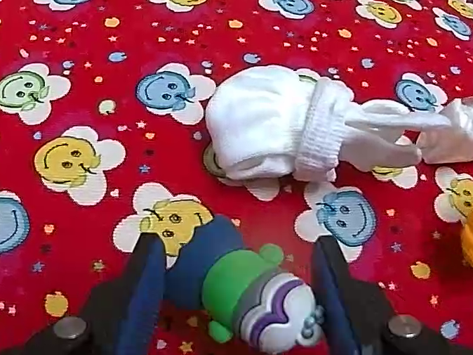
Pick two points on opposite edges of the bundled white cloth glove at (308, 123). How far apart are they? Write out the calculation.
True span: about 9.3 cm
Endpoints: (206, 122), (438, 125)
Apparent span = sqrt((438 - 206)^2 + (125 - 122)^2) = 232 px
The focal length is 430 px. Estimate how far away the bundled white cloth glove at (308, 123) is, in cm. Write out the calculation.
Distance from the camera = focal length * true span / apparent span = 430 * 9.3 / 232 = 17.2 cm
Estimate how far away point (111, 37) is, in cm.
22.7
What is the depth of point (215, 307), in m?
0.11
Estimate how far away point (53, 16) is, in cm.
23.1
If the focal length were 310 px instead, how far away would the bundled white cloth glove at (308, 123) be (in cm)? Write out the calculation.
Distance from the camera = focal length * true span / apparent span = 310 * 9.3 / 232 = 12.4 cm
